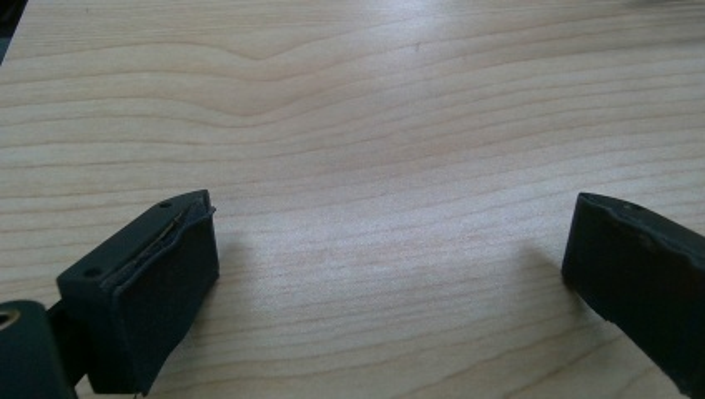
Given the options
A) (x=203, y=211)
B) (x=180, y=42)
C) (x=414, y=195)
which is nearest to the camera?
(x=203, y=211)

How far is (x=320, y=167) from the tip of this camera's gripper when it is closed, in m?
0.023

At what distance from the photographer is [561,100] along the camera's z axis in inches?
4.85

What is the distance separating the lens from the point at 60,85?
0.409ft

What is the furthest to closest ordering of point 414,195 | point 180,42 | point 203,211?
point 180,42, point 414,195, point 203,211

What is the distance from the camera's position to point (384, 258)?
10.0 cm

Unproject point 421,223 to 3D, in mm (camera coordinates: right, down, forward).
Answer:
(20, 7, 105)

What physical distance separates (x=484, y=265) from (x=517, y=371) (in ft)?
0.089

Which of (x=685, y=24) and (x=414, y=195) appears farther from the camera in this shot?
(x=685, y=24)

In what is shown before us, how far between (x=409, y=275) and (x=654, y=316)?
0.052 metres

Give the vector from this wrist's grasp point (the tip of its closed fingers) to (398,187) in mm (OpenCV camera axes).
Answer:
(4, -6, -2)

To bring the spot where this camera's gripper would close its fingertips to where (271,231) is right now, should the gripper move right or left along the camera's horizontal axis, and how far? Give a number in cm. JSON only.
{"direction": "left", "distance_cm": 3.3}

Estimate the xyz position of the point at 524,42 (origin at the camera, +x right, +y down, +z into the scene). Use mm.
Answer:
(64, -59, 134)

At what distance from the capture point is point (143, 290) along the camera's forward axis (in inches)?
2.40

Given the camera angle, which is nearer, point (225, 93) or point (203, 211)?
point (203, 211)

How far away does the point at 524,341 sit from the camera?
0.092 meters

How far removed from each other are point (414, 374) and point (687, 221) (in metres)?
0.092

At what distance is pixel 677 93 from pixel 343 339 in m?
0.140

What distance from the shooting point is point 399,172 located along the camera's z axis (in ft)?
0.366

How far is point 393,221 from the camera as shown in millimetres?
105

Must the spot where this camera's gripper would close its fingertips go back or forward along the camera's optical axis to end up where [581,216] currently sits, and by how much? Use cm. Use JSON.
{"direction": "back", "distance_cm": 3.2}

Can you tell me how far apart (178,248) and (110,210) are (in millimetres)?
52

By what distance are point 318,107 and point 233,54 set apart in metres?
0.040

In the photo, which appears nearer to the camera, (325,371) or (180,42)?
(325,371)

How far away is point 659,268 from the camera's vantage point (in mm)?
64

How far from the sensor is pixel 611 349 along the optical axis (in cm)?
9.1

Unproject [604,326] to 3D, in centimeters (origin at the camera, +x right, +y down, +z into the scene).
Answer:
(6.5, 3.3, 9.3)
